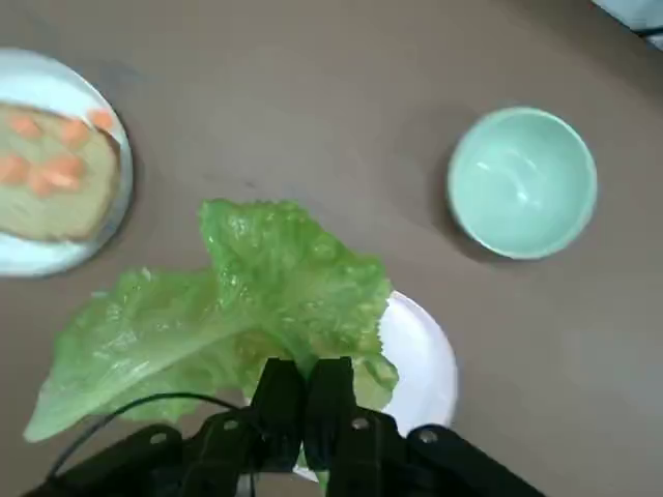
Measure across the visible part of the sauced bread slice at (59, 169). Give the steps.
Actual span: about 10.5 cm
Edges: (59, 116), (59, 240)
Span in the image = 240 - 116 = 124 px
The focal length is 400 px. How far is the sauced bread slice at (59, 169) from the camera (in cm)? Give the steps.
Distance = focal length * actual span / span in the image = 400 * 10.5 / 124 = 33.9 cm
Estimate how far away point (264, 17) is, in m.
0.359
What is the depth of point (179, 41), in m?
0.356
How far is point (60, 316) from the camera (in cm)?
35.7
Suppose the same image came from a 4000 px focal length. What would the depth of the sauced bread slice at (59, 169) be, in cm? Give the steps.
Distance = focal length * actual span / span in the image = 4000 * 10.5 / 124 = 338.7 cm
